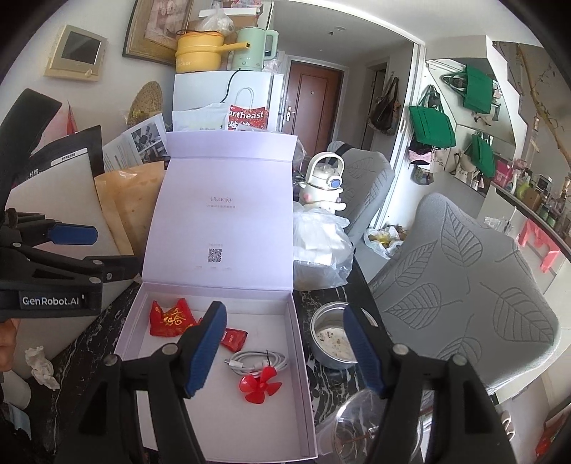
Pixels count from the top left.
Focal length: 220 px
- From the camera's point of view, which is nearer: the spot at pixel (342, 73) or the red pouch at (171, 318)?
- Comparing the spot at pixel (342, 73) and the red pouch at (171, 318), the smaller distance from the camera belongs to the red pouch at (171, 318).
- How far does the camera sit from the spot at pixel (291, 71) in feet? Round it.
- The spot at pixel (291, 71) lies at roughly 9 ft from the camera.
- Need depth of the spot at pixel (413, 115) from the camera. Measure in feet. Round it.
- Seen from the camera, the spot at pixel (413, 115) lies at a depth of 4 ft.
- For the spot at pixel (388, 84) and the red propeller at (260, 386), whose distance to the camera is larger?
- Between the spot at pixel (388, 84) and the red propeller at (260, 386), the greater distance from the camera belongs to the spot at pixel (388, 84).
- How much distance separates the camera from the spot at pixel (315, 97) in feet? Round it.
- In camera coordinates, the spot at pixel (315, 97) has a depth of 10 ft.
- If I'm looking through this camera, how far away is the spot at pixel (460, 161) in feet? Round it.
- Seen from the camera, the spot at pixel (460, 161) lies at a depth of 5 ft.
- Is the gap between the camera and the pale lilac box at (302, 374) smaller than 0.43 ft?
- No
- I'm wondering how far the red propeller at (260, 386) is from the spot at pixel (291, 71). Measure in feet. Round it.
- The Euclidean distance from the spot at pixel (291, 71) to the red propeller at (260, 386) measures 13 ft.
